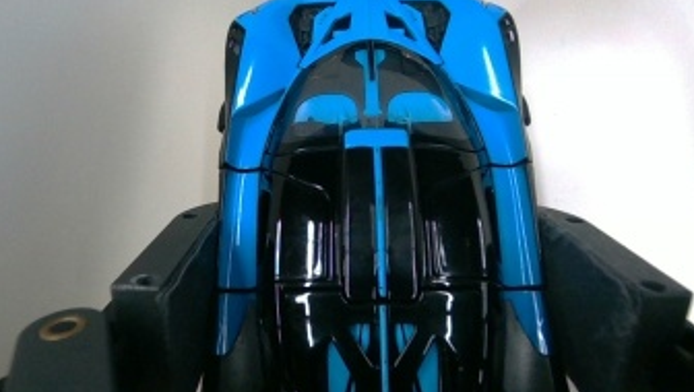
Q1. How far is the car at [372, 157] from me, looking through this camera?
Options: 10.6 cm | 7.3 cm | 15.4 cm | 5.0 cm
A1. 7.3 cm

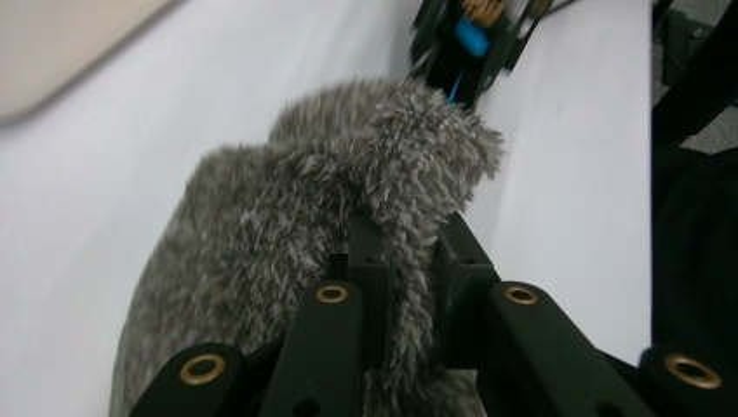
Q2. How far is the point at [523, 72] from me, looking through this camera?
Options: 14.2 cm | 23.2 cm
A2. 23.2 cm

